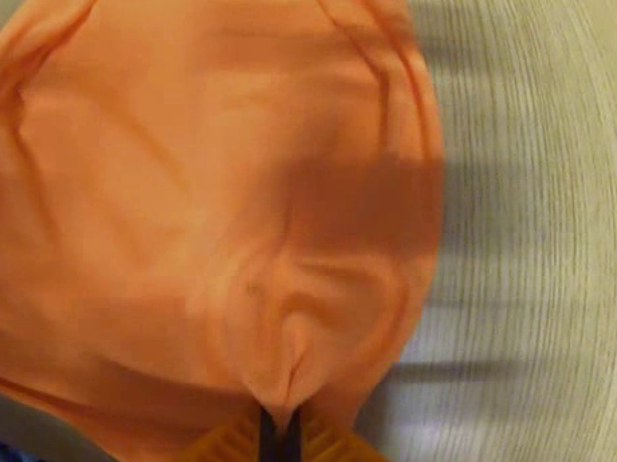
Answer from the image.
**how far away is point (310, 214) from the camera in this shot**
6.2 inches

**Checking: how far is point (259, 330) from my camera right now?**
5.8 inches

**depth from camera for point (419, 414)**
5.9 inches

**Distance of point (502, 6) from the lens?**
7.1 inches

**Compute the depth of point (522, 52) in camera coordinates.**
6.8 inches

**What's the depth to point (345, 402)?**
5.7 inches

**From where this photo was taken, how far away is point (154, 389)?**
6.1 inches

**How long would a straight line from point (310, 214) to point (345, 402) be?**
3.1 inches

